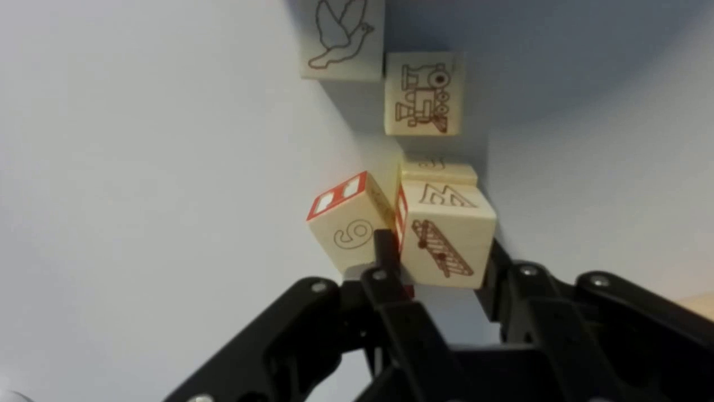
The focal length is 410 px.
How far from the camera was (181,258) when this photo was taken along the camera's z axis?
22.1cm

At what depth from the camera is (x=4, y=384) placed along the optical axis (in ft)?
0.88

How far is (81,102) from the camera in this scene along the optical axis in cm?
19.1

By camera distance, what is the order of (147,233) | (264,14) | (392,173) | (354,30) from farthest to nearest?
1. (147,233)
2. (392,173)
3. (264,14)
4. (354,30)

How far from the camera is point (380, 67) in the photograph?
0.15 metres

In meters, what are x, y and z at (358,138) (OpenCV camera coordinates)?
(0.001, -0.029, 0.189)

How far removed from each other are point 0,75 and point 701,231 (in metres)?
0.33

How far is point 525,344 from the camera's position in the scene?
0.10m

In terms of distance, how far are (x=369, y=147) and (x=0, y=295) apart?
0.757ft

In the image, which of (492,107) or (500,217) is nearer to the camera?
(492,107)

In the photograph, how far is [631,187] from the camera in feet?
0.63

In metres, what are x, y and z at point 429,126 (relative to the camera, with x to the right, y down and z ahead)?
(0.027, -0.028, 0.158)

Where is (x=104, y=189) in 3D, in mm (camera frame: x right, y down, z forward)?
(-127, -6, 208)

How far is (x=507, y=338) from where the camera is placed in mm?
129

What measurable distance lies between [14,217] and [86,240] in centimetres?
3.8

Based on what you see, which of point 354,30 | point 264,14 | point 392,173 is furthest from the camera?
point 392,173

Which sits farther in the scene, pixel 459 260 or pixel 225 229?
pixel 225 229

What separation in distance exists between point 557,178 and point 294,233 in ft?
0.42

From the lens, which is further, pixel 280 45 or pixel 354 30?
pixel 280 45

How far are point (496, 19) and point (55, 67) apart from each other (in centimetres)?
19.1

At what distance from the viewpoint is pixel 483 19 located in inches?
6.57

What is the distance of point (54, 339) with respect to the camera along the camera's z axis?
0.25m

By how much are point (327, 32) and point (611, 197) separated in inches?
5.90
